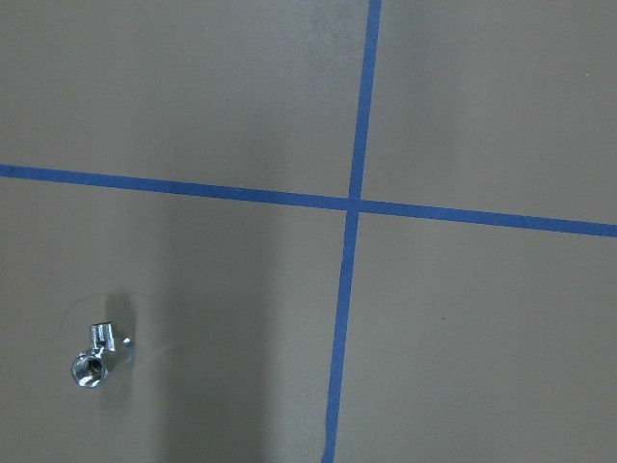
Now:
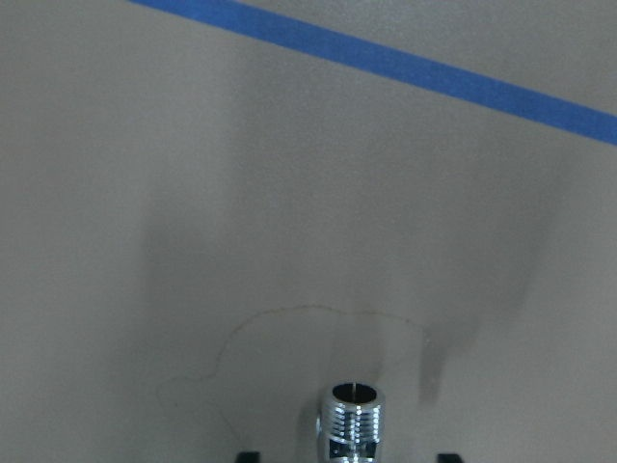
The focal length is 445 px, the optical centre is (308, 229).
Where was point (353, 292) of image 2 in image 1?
[115, 285]
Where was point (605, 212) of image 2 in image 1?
[223, 229]
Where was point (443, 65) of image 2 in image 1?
[135, 179]
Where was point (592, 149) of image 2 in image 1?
[209, 202]
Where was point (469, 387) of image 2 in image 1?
[180, 323]
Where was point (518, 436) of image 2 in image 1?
[210, 344]
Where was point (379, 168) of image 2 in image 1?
[116, 227]
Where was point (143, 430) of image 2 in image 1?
[29, 369]
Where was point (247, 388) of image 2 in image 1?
[74, 340]
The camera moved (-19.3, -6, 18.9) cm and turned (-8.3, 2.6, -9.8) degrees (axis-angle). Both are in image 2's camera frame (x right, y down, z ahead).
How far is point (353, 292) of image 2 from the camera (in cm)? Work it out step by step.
Match in image 1: (115, 285)
Lens distortion: small
With the camera's turn undone = (115, 285) rotated by (8.3, -2.6, 9.8) degrees = (90, 185)
Shift in x = 90 - 353 = -263 px
Pixels from centre = 90 - 308 = -218 px
Depth = (focal length * move right - pixels from centre * move ahead) / shift = (445 * (-19.3) - (-218) * 18.9) / (-263) = (-8588.5 - (-4120.2)) / (-263) = -4468.3 / (-263) = 17.0 cm
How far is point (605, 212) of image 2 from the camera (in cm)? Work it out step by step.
Match in image 1: (223, 229)
Lens distortion: small
With the camera's turn undone = (223, 229) rotated by (8.3, -2.6, 9.8) degrees = (208, 147)
Shift in x = 208 - 605 = -397 px
Pixels from centre = 208 - 308 = -100 px
Depth = (focal length * move right - pixels from centre * move ahead) / shift = (445 * (-19.3) - (-100) * 18.9) / (-397) = (-8588.5 - (-1890)) / (-397) = -6698.5 / (-397) = 16.9 cm
